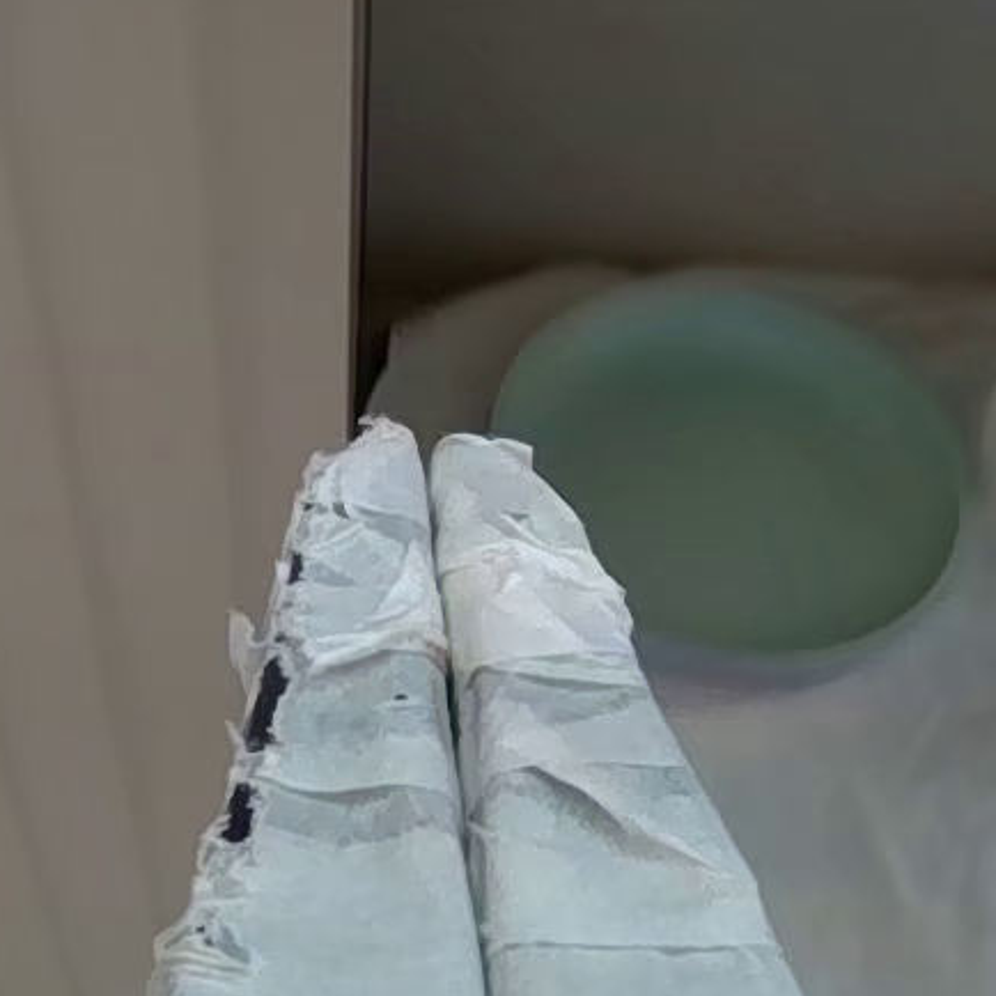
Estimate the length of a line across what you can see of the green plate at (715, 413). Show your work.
Actual size ≈ 18.8 cm
Edge pixels: (626, 290), (875, 634)
Apparent size = √((875 - 626)² + (634 - 290)²) = 425 px
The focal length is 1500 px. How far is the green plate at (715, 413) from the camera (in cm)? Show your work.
Depth = focal length · actual size / apparent size = 1500 · 18.8 / 425 = 66.4 cm
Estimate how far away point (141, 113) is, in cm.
31.0
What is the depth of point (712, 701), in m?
0.573
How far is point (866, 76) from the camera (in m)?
0.698
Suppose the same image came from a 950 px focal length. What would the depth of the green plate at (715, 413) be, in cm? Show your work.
Depth = focal length · actual size / apparent size = 950 · 18.8 / 425 = 42.0 cm
